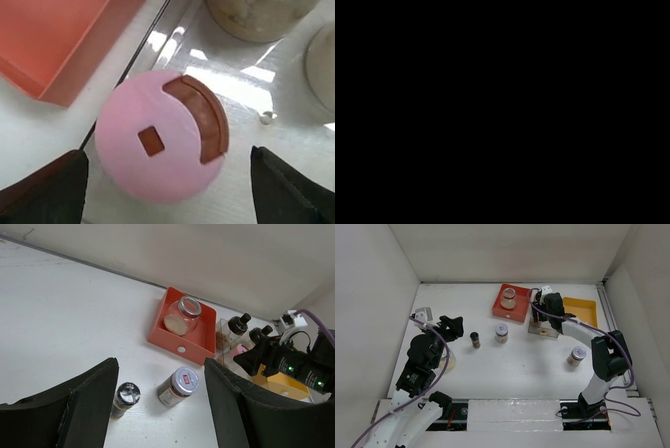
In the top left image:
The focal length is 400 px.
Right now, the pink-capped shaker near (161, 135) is 0.7in from the gripper tips.
